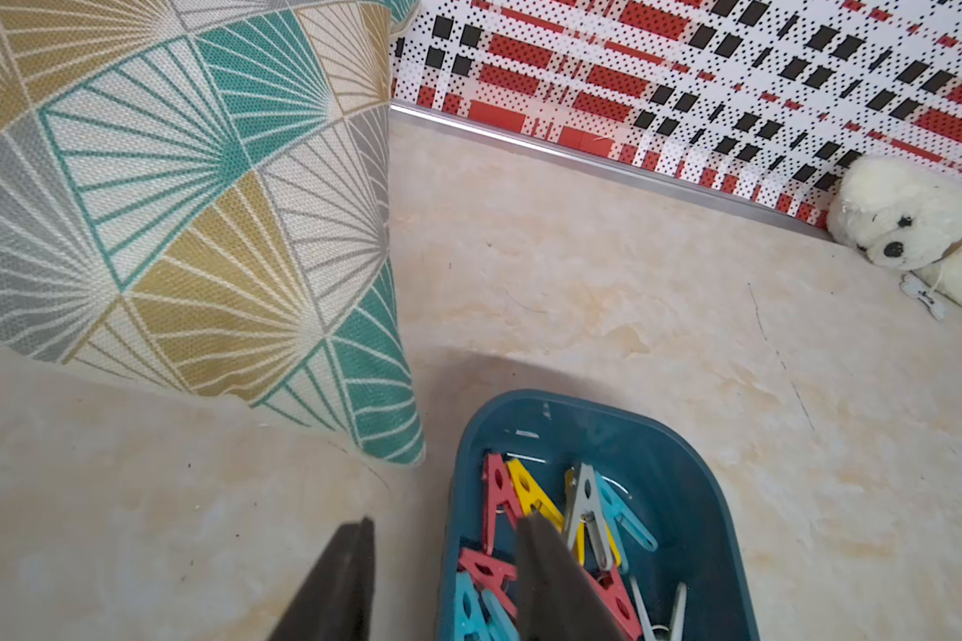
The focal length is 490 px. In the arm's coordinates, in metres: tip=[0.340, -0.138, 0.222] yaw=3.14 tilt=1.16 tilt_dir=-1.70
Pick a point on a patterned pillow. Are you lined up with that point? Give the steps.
Patterned pillow: pixel (66, 74)
Going straight down, the gripper lands at: (331, 634)
Gap right in the image ≈ -0.146 m
Gap up in the image ≈ 0.164 m
Image right, in the arm's axes = (cos(yaw), sin(yaw)) = (cos(3.14), sin(3.14)) = (-1.000, 0.002)
Image up, in the arm's axes = (-sin(yaw), cos(yaw)) = (-0.002, -1.000)
Move = gap right · image right + gap up · image up = -0.146 · (-1.000, 0.002) + 0.164 · (-0.002, -1.000) = (0.146, -0.164) m
Target = tip + move = (0.340, -0.138) + (0.146, -0.164) = (0.486, -0.302) m
Length of the move = √(0.146² + (-0.164)²) = 0.220 m
Lined up (within 0.02 m)? 0.220 ≥ 0.02, so no
